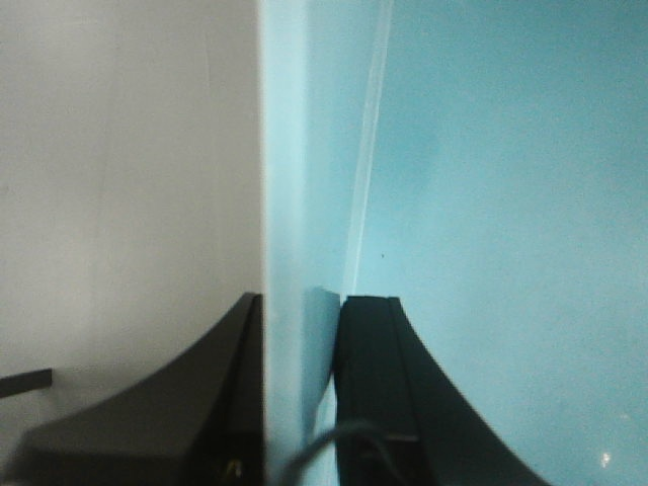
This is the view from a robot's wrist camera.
Depth check: which is nearer the camera, the surface at (559, 439) or the surface at (268, 358)? Tell me briefly.
The surface at (268, 358), I think.

what is distance of the surface at (423, 254) to the camera
Tell me briefly.
I'd estimate 21.1 centimetres.

Of the two, the surface at (281, 172) and the surface at (430, 417), which one is farther back? Tell me briefly.
That would be the surface at (281, 172).

Tell me the distance from the viewpoint to the surface at (497, 384). Tell me briefly.
Maybe 21.1 centimetres.

Please compute the straight-line distance between the surface at (281, 172) and the surface at (423, 254). Tell me briefly.
It comes to 7.1 centimetres.

How far apart, point to point, are the surface at (559, 439) and the surface at (430, 417)? Tell me briefly.
roughly 16.7 centimetres

